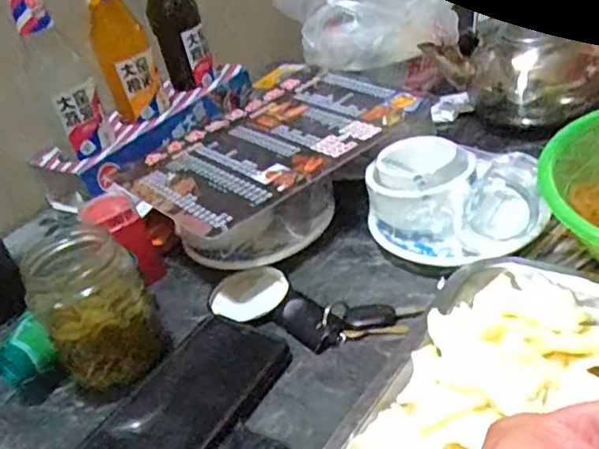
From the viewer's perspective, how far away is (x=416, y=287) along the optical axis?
0.497 m

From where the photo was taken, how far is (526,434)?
245 millimetres

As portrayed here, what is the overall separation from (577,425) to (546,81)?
438 mm

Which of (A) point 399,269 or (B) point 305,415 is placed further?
(A) point 399,269

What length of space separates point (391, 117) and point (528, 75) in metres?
0.157

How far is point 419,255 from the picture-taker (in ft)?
1.676

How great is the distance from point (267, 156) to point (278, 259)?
9.9 cm

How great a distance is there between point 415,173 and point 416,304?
0.104 m

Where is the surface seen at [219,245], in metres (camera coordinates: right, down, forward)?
(-0.064, 0.017, 0.506)

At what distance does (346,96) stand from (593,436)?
1.495 ft

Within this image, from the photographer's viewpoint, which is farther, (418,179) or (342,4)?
(342,4)

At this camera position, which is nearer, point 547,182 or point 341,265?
point 547,182

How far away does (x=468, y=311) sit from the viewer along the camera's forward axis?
0.438 m

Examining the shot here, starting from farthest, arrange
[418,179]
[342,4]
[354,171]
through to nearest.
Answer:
[342,4]
[354,171]
[418,179]

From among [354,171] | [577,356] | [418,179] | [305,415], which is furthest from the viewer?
[354,171]

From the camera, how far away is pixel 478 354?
0.384 m

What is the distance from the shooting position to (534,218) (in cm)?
47.8

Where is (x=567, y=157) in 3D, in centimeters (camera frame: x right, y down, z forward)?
(20.9, -5.2, 49.2)

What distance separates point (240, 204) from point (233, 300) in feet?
0.274

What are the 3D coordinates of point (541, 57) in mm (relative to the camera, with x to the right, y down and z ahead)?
(240, -166, 625)

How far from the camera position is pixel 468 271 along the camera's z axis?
46.3 centimetres

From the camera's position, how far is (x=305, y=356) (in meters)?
0.451

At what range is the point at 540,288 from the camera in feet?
1.455
